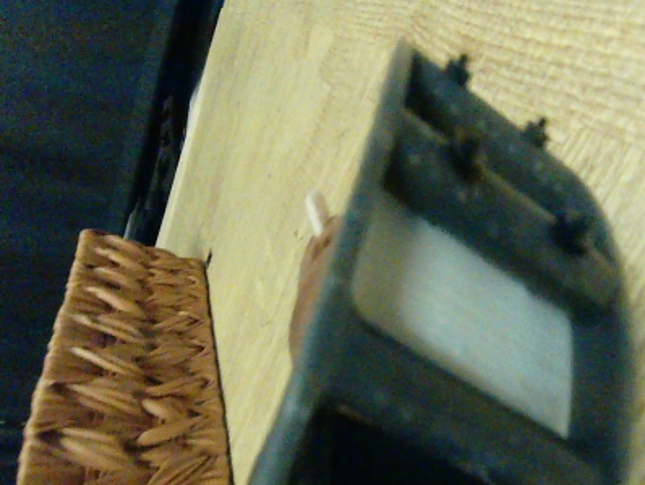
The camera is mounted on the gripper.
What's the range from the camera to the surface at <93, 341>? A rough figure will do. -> Roughly 25 centimetres.
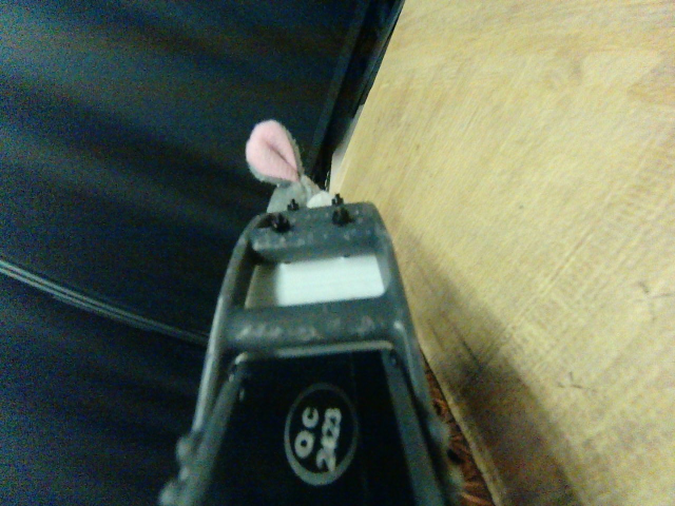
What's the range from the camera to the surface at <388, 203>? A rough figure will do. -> Roughly 32 centimetres.
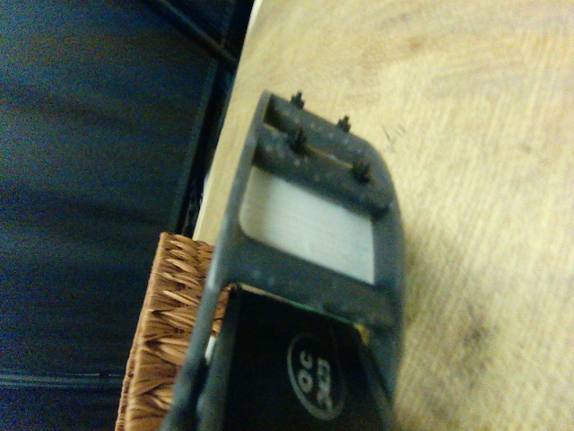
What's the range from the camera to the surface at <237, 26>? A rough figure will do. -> Roughly 60 centimetres.
